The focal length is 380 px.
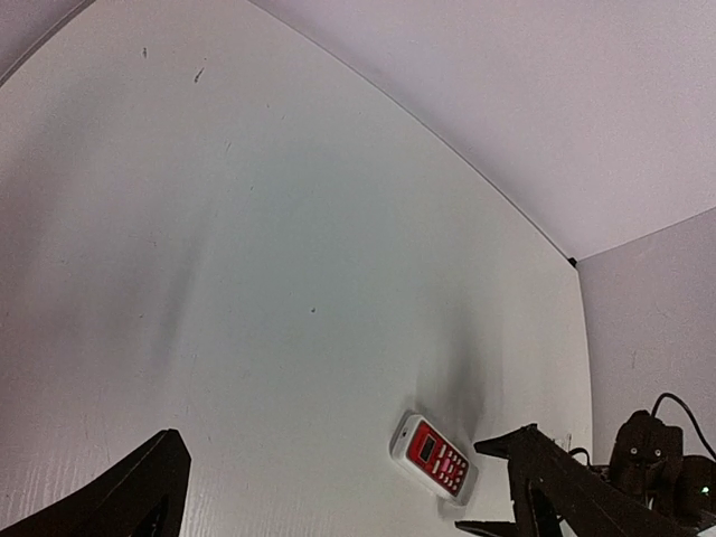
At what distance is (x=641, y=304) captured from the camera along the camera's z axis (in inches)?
29.20

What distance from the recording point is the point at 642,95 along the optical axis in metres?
0.465

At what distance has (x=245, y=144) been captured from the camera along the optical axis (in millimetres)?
352

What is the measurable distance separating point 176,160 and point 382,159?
0.270 m

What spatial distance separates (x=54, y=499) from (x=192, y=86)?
0.370 meters

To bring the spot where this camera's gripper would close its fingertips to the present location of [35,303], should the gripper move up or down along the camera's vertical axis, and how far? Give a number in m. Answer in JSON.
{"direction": "up", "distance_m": 0.025}

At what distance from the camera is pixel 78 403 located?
0.195m

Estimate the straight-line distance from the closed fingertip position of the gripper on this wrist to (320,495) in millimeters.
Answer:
235

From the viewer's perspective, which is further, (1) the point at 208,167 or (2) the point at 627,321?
(2) the point at 627,321

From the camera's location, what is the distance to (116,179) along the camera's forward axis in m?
0.259

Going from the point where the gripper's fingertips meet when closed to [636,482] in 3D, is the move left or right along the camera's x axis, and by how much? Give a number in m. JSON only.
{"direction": "right", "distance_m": 0.258}

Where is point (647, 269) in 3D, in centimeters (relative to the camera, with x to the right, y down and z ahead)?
(75.5, 1.9, 75.9)

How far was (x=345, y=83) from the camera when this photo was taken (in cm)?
49.4

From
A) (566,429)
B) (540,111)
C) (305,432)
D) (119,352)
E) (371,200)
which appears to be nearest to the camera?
(119,352)

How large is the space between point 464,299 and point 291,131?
30.9 centimetres

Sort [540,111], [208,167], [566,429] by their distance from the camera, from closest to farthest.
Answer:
[208,167] < [540,111] < [566,429]

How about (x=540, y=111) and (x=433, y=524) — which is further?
(x=540, y=111)

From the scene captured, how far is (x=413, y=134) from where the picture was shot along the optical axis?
558 millimetres

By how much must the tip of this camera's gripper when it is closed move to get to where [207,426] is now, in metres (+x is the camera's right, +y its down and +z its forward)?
(-0.101, 0.066, 0.152)

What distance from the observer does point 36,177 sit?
8.47 inches

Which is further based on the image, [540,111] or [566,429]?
[566,429]

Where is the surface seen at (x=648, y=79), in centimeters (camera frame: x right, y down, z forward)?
(48.7, -29.5, 43.6)

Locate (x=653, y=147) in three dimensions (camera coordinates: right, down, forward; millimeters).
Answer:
(590, -221, 549)

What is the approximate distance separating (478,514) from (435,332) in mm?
243

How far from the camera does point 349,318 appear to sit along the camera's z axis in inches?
14.22

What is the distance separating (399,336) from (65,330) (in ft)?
1.025

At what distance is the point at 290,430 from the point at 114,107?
31.2cm
